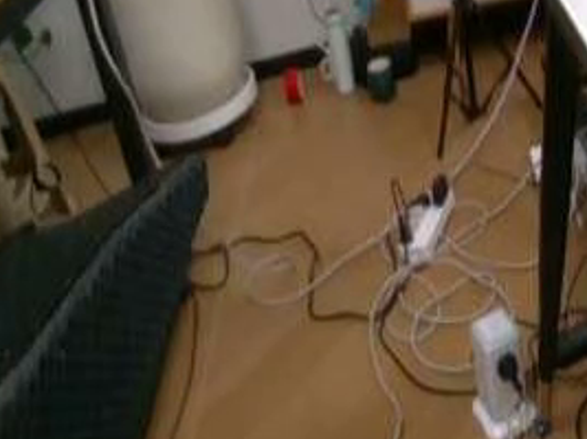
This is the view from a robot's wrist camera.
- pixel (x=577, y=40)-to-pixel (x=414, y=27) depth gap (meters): 1.94
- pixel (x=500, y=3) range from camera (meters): 2.27
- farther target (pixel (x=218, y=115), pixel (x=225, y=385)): pixel (x=218, y=115)
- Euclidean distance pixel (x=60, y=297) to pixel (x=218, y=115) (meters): 2.30
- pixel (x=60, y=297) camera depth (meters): 0.10
